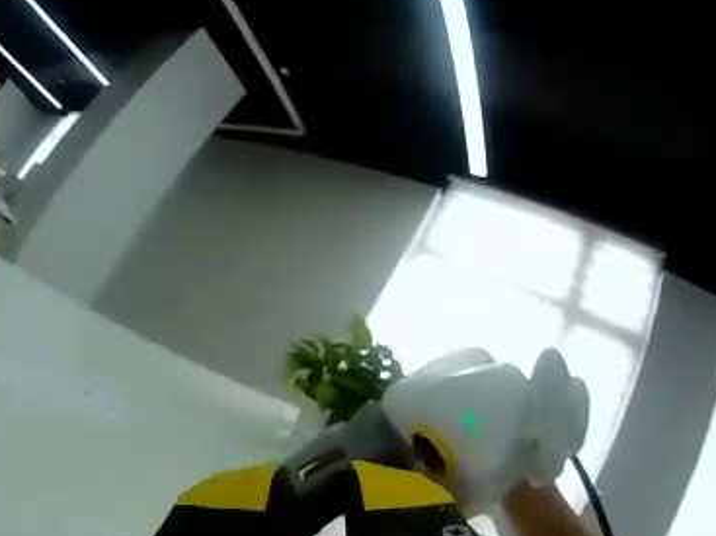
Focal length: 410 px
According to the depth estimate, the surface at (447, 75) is 2.24m from the camera.
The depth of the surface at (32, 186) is 2.05m.
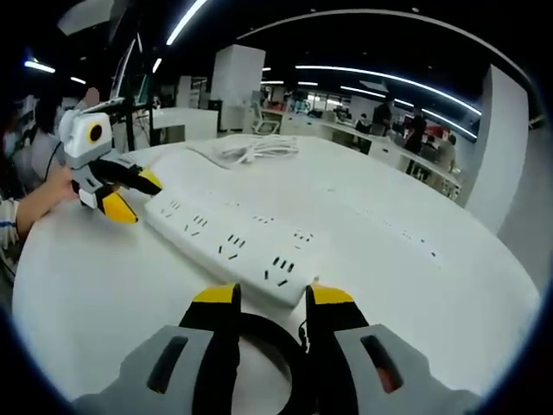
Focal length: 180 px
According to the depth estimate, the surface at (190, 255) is 0.16m from the camera.
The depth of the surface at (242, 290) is 0.14m.
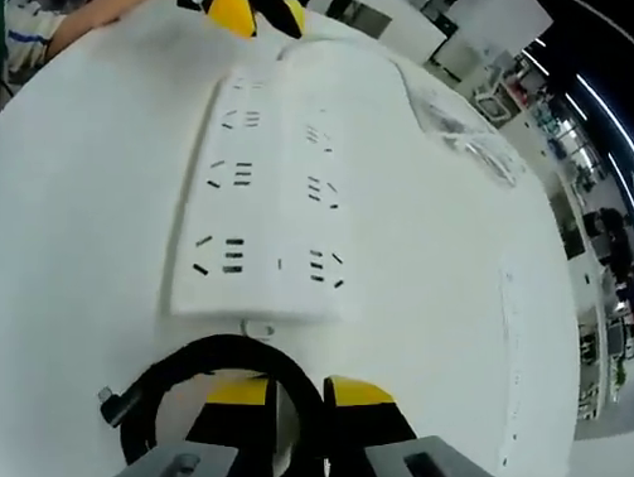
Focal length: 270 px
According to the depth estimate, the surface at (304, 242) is 0.13m from the camera.
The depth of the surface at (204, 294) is 0.11m.
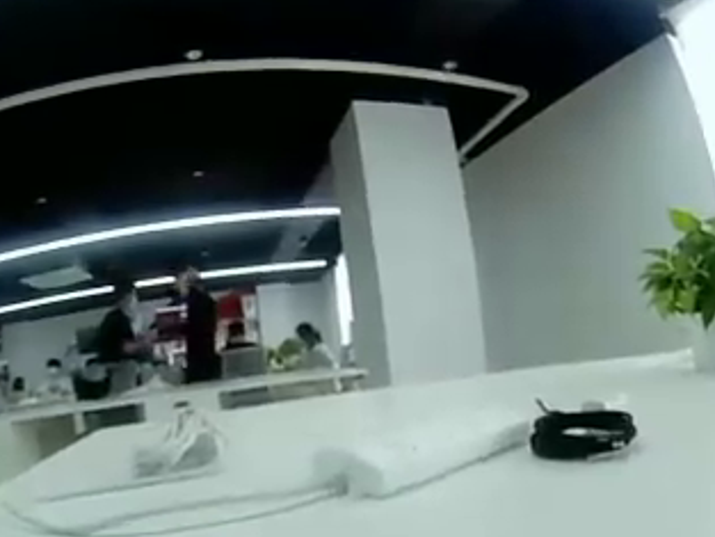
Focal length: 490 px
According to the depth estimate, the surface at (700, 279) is 0.85m from the camera.
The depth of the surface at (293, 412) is 0.87m.
